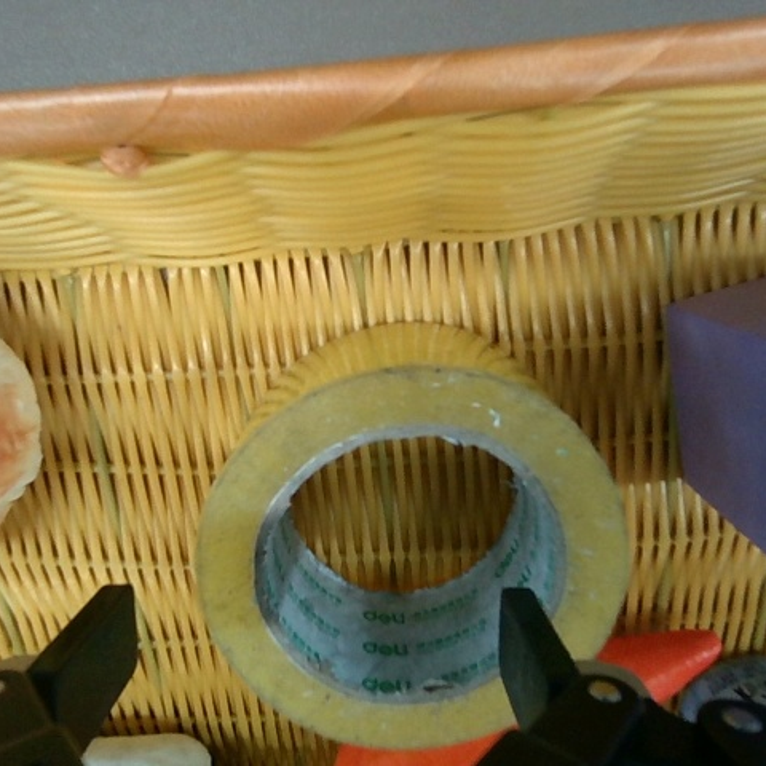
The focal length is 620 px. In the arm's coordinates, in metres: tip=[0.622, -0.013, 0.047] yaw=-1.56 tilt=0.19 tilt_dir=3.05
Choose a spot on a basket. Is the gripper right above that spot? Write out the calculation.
Basket: at (161, 240)
Where the gripper would land: (328, 537)
Offset right in the image ≈ -0.042 m
Offset up in the image ≈ 0.099 m
Image right, in the arm's axes = (cos(yaw), sin(yaw)) = (cos(-1.56), sin(-1.56)) = (0.011, -1.000)
Image up, in the arm's axes = (-sin(yaw), cos(yaw)) = (1.000, 0.011)
Move = offset right × image right + offset up × image up = -0.042 × (0.011, -1.000) + 0.099 × (1.000, 0.011) = (0.099, 0.043) m
New position = tip + move = (0.622, -0.013) + (0.099, 0.043) = (0.721, 0.030) m
Distance to move = √(0.099² + 0.043²) = 0.108 m
Lined up (within 0.02 m)? 0.108 ≥ 0.02, so no
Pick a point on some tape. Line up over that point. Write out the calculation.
Tape: at (374, 669)
Where the gripper would land: (328, 537)
Offset right in the image ≈ 0.015 m
Offset up in the image ≈ -0.024 m
Image right, in the arm's axes = (cos(yaw), sin(yaw)) = (cos(-1.56), sin(-1.56)) = (0.011, -1.000)
Image up, in the arm's axes = (-sin(yaw), cos(yaw)) = (1.000, 0.011)
Move = offset right × image right + offset up × image up = 0.015 × (0.011, -1.000) + (-0.024) × (1.000, 0.011) = (-0.024, -0.015) m
New position = tip + move = (0.622, -0.013) + (-0.024, -0.015) = (0.598, -0.028) m
Distance to move = √((-0.024)² + (-0.015)²) = 0.028 m
Lined up before moving (within 0.02 m)? 0.028 ≥ 0.02, so no
